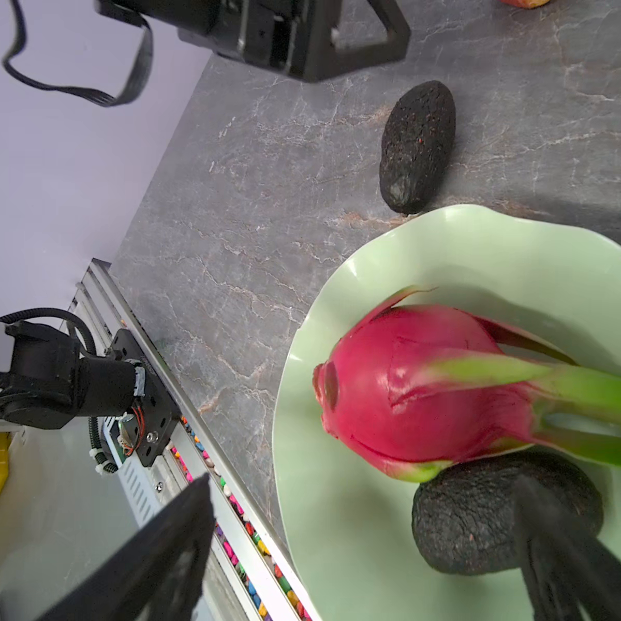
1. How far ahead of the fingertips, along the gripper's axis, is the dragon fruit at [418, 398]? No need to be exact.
Roughly 6 centimeters.
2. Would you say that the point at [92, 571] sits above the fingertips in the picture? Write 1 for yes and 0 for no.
0.
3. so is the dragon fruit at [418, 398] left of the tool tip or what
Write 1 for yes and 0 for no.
0
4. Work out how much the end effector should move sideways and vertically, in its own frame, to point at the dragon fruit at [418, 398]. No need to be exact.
Right 3 centimeters and down 2 centimeters.
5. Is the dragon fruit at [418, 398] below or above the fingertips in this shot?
Above.
